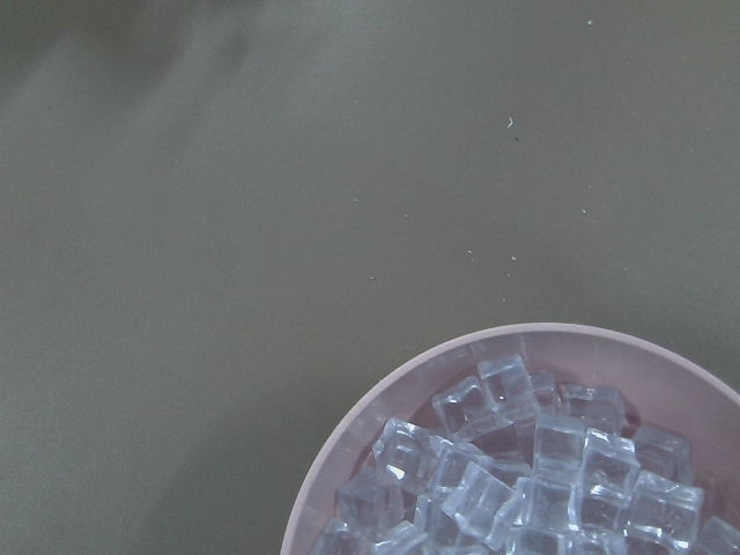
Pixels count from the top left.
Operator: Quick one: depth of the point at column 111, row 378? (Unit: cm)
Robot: Its depth is about 30.7 centimetres.
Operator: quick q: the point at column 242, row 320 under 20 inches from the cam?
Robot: yep
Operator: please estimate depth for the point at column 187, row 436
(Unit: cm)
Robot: Looks like 29.7 centimetres.
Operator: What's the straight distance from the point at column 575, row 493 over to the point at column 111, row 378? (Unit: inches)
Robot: It comes to 9.8 inches.
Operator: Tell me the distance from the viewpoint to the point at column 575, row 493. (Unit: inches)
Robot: Around 8.6 inches.
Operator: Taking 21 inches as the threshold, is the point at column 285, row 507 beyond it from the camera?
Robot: nope
